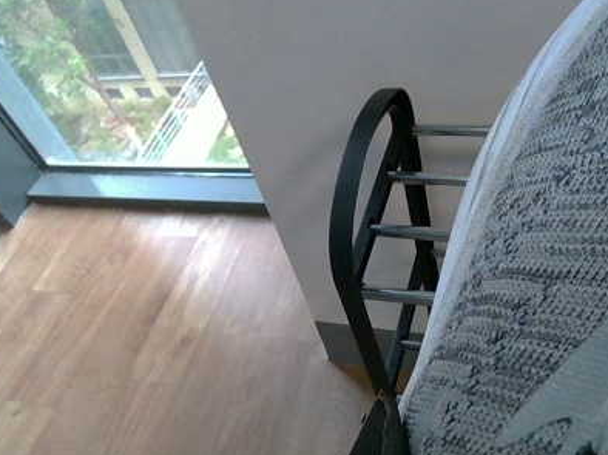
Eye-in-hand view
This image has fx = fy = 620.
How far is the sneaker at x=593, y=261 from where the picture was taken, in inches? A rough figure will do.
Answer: Around 3in.
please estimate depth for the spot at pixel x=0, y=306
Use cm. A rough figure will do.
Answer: Maybe 134cm.
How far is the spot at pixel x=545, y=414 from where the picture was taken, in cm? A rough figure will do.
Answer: It's about 7cm away.
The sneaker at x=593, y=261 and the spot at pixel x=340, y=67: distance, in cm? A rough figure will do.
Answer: They're about 46cm apart.
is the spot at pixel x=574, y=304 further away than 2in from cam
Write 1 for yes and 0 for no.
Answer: 1
